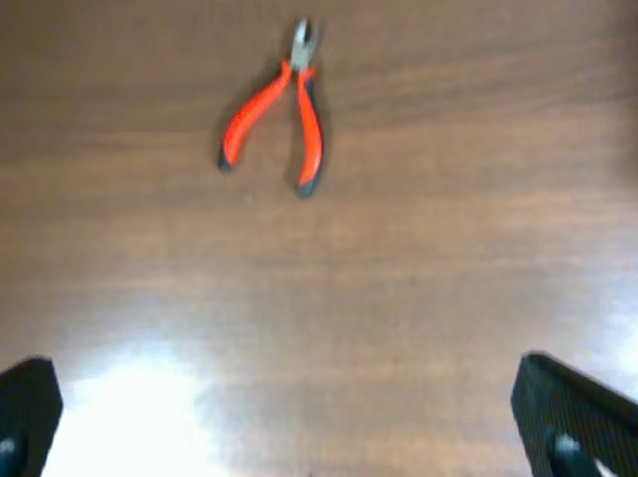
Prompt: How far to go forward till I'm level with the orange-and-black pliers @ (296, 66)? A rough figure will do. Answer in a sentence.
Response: The along-axis distance from the fingertips to the orange-and-black pliers @ (296, 66) works out to 25 cm.

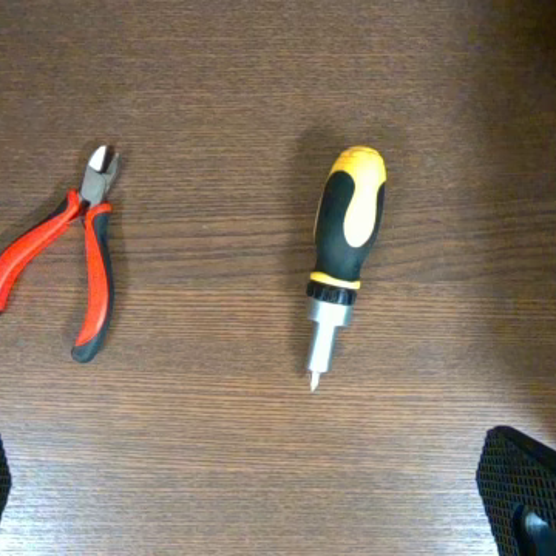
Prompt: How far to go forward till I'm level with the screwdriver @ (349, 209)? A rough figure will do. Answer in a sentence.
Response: The along-axis distance from the fingertips to the screwdriver @ (349, 209) works out to 15 cm.

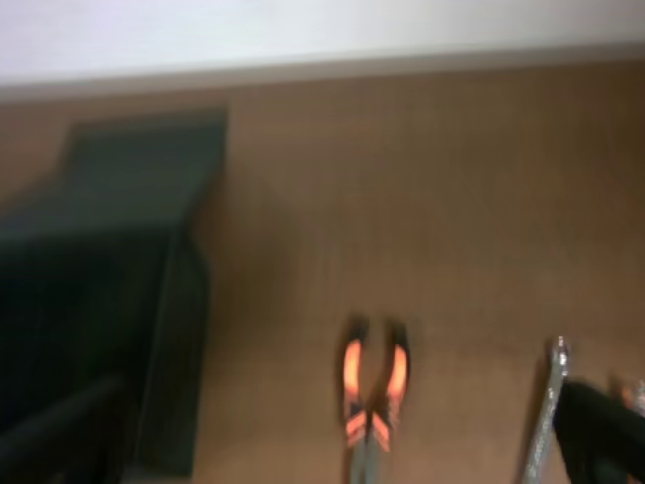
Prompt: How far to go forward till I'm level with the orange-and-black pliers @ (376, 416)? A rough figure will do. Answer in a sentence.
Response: The along-axis distance from the fingertips to the orange-and-black pliers @ (376, 416) works out to 18 cm.

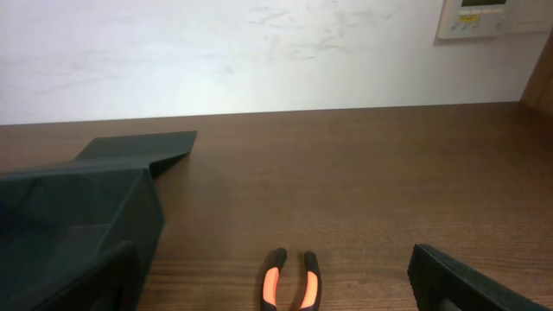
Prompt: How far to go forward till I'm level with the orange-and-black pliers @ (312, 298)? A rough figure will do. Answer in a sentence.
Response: The along-axis distance from the fingertips to the orange-and-black pliers @ (312, 298) works out to 9 cm.

